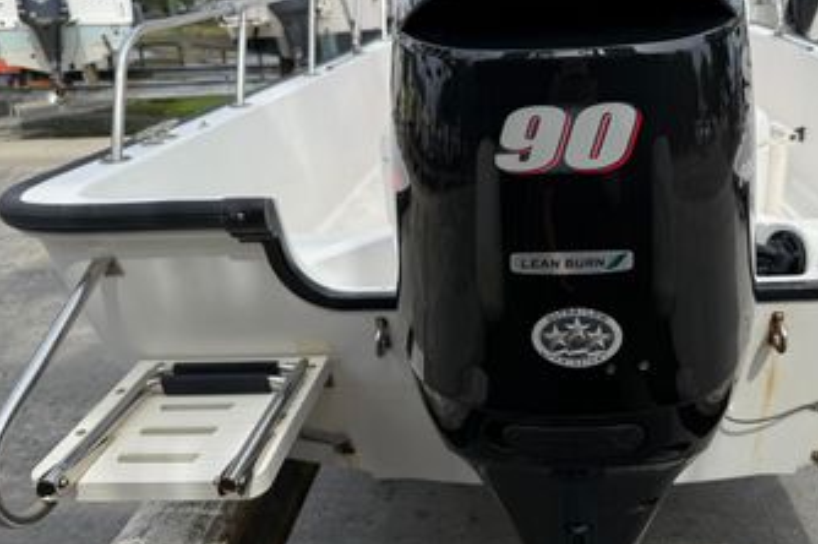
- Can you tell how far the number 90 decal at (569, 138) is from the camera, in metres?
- 1.54 metres
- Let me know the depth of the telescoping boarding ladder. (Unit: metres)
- 1.95 metres
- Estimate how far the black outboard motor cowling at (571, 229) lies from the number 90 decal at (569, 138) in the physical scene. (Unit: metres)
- 0.12 metres
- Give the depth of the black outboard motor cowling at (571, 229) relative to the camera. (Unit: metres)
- 1.57 metres
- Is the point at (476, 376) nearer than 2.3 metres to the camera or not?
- yes
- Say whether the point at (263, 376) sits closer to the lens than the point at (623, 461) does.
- no
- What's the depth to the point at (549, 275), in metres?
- 1.59 metres
